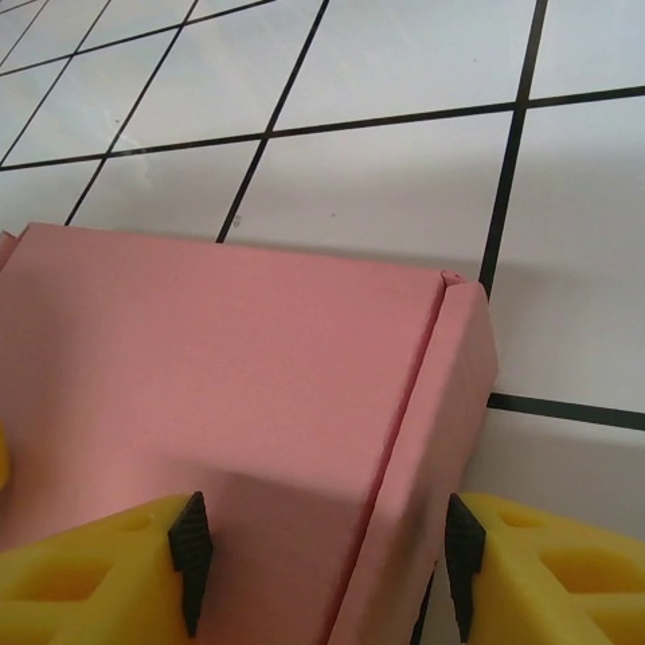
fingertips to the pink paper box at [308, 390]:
1.0 inches
